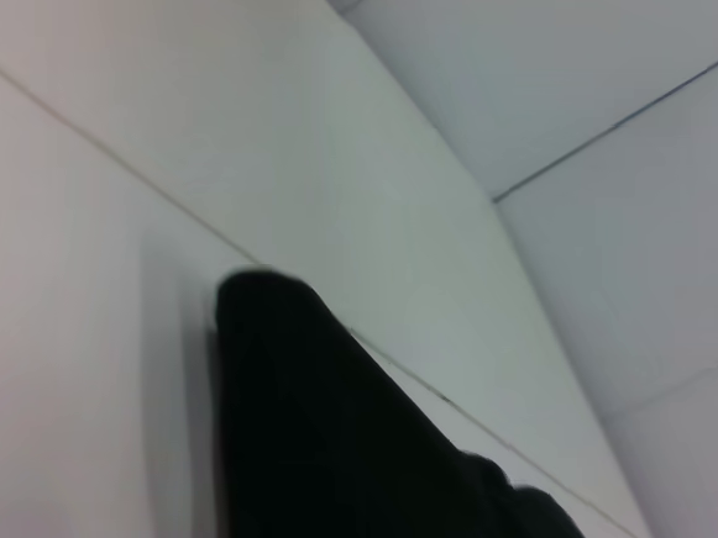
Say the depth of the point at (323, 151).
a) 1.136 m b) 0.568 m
b
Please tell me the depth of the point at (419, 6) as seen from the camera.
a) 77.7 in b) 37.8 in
b
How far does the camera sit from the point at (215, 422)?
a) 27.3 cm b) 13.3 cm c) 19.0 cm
a
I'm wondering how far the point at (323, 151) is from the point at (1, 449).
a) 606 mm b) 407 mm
b
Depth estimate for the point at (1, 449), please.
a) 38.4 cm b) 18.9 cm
b
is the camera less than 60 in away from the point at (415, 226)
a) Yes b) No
a
